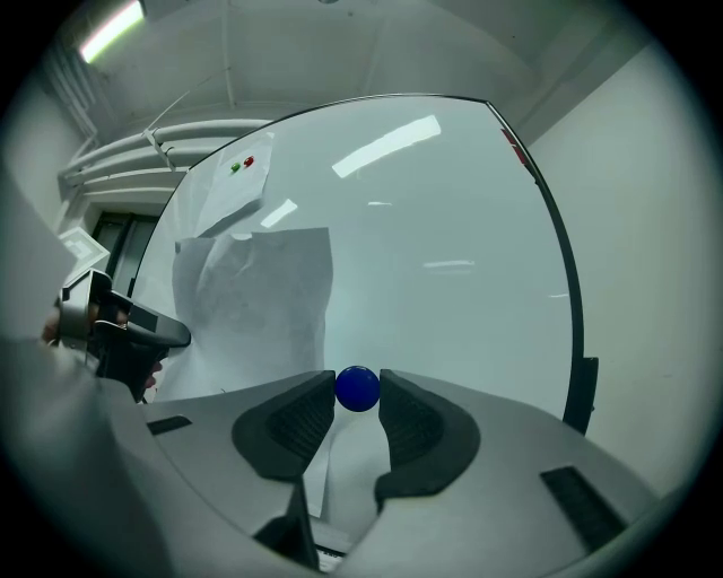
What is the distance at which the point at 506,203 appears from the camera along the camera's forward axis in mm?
163

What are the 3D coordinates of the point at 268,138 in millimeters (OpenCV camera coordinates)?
(-248, -394, 335)

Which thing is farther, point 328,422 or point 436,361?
point 436,361

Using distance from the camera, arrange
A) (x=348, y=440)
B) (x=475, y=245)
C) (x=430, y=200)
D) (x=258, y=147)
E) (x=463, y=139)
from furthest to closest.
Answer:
1. (x=258, y=147)
2. (x=463, y=139)
3. (x=430, y=200)
4. (x=475, y=245)
5. (x=348, y=440)

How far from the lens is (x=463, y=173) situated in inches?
7.37

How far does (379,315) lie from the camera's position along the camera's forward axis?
0.157m

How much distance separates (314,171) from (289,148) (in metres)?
0.138

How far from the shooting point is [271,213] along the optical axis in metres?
0.232

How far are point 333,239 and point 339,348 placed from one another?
0.392 ft

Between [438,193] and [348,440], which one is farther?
[438,193]

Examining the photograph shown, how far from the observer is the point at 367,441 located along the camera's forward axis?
0.125m

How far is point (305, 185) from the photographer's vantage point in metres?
0.235

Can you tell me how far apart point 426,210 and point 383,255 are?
76mm

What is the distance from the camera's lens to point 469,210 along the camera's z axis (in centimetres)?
17.0

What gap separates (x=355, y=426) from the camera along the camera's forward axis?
132 mm

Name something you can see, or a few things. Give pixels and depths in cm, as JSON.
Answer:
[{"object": "small blue magnet", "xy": [358, 390], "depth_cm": 9.9}]

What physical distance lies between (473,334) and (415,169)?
217mm

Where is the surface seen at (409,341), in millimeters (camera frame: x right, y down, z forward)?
(43, 50, 145)
